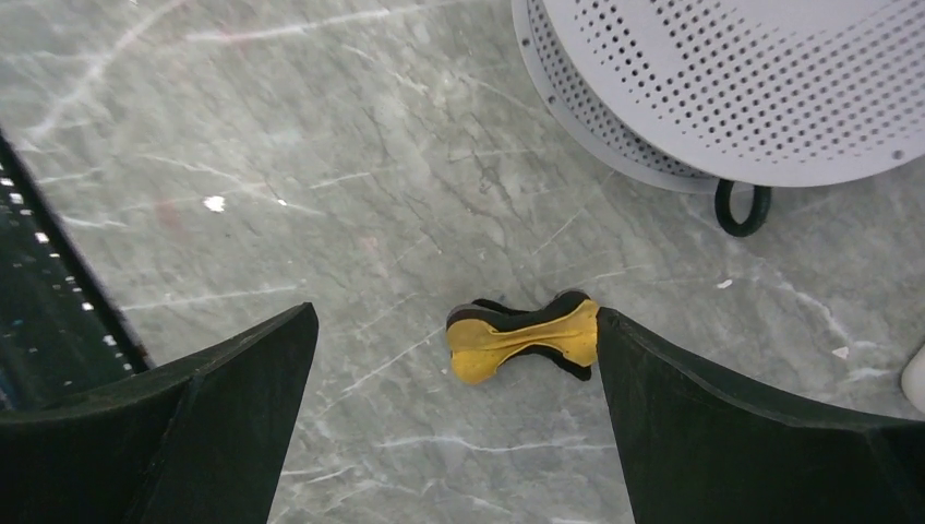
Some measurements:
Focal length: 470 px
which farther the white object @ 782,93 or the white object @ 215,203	the white object @ 215,203
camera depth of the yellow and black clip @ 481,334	22.0 cm
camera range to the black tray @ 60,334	24.3 cm
